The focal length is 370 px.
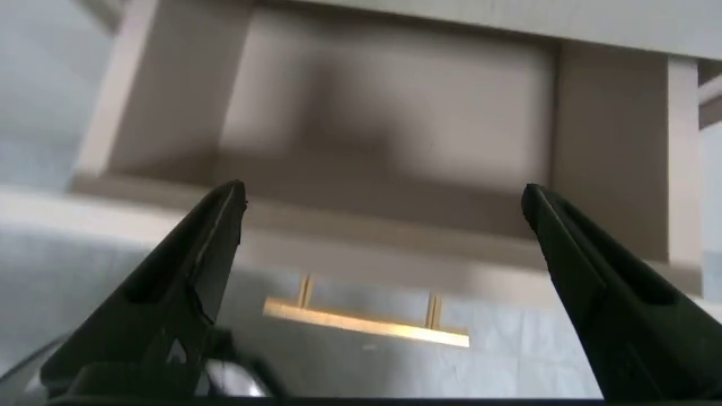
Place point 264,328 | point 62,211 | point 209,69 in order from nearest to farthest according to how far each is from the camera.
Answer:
point 62,211 → point 209,69 → point 264,328

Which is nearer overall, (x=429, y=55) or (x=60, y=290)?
(x=429, y=55)

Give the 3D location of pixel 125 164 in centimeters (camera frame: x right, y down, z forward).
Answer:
(-14.4, -2.2, 22.5)

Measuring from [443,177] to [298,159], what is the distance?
0.449 ft

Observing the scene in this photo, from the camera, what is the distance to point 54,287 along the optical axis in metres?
0.655

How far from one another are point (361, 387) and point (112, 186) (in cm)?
54.3

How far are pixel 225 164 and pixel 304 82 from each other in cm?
10.9

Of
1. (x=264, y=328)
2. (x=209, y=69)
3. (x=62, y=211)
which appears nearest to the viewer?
(x=62, y=211)

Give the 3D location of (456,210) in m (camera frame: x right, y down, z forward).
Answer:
(0.087, 0.009, 0.340)

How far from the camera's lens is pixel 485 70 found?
35.7 centimetres

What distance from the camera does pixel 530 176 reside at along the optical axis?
0.340m

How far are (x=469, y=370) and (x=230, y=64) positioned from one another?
58.7cm

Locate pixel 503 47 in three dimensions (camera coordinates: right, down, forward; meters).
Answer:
(0.139, -0.150, 0.363)

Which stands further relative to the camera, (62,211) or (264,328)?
(264,328)

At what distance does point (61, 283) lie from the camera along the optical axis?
0.656 metres

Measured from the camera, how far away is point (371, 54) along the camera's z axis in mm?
364

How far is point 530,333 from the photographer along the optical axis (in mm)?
628

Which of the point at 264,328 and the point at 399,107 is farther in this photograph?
the point at 264,328

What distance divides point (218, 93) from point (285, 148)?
76 mm

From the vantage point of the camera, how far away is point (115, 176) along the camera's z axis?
213 mm

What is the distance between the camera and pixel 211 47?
303 mm

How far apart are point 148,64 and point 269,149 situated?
13.6cm

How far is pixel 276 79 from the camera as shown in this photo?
36.0cm
